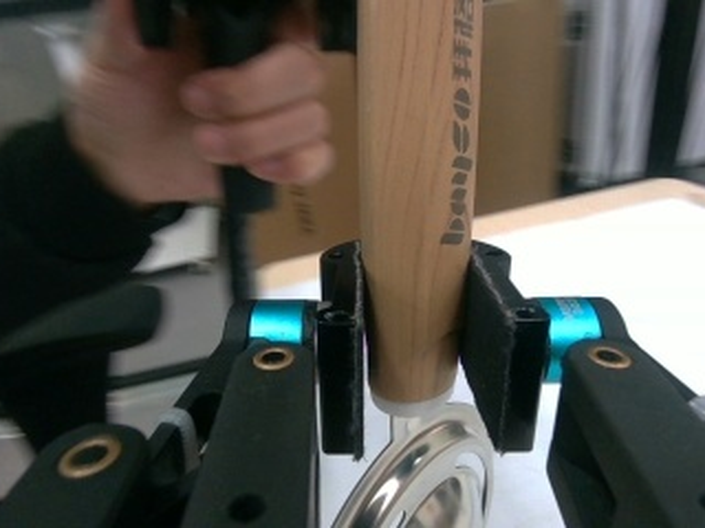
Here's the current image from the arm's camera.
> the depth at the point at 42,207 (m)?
0.261
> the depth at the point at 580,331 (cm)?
8.3
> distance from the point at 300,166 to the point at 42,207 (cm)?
15.5
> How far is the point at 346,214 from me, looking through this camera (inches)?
80.6
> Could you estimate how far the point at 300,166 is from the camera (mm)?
210
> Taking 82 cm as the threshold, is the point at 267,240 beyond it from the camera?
Yes.
